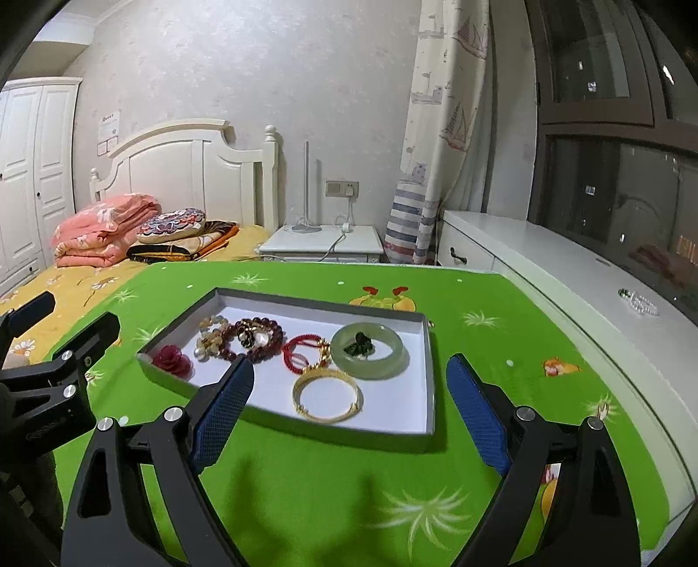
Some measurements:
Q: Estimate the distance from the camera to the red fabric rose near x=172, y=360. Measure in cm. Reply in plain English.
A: The camera is separated from the red fabric rose near x=172, y=360 by 22.8 cm.
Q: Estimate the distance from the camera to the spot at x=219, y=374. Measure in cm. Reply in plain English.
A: The camera is separated from the spot at x=219, y=374 by 24.7 cm.
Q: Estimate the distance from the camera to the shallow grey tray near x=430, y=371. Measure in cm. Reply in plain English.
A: The camera is separated from the shallow grey tray near x=430, y=371 by 23.2 cm.
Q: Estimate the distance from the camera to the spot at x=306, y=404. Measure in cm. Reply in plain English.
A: The camera is separated from the spot at x=306, y=404 by 22.5 cm.
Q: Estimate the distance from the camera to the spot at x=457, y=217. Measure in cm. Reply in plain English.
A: The camera is separated from the spot at x=457, y=217 by 78.6 cm.
